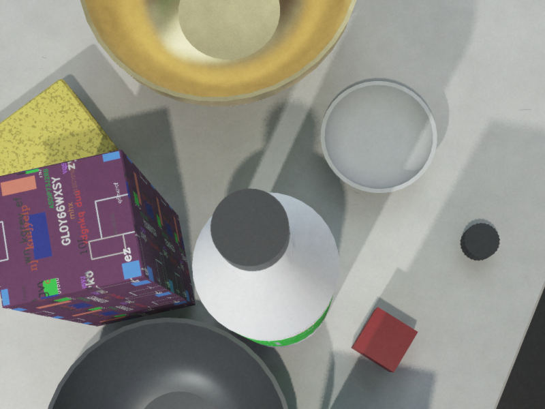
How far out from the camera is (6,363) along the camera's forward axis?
0.610m

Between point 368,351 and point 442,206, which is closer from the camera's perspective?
point 368,351

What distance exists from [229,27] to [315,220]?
276mm

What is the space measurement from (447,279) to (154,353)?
21.8cm

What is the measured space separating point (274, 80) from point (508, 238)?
0.208m

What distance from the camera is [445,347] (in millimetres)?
598

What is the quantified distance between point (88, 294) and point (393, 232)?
257 mm

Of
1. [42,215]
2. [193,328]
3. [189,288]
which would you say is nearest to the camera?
[42,215]

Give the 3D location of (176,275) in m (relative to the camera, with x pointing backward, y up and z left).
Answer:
(-0.541, -0.046, 0.063)

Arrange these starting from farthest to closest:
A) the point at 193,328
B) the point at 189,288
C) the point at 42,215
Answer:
the point at 189,288 → the point at 193,328 → the point at 42,215

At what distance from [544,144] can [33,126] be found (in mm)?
379

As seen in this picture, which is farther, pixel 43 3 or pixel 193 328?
pixel 43 3

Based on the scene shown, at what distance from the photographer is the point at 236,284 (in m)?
0.382

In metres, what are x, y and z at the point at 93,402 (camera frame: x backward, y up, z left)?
(-0.580, -0.138, 0.125)

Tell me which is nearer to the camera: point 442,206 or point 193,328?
point 193,328

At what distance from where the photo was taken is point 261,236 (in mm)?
315

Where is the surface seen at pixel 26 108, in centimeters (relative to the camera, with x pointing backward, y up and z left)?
(-60.6, 7.0, 18.0)

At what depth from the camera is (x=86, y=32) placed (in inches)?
25.89

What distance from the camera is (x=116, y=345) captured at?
0.568m

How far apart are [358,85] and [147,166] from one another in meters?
0.171

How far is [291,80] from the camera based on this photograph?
0.558 m

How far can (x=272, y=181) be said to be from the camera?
2.058 feet

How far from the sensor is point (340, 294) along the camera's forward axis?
1.997ft
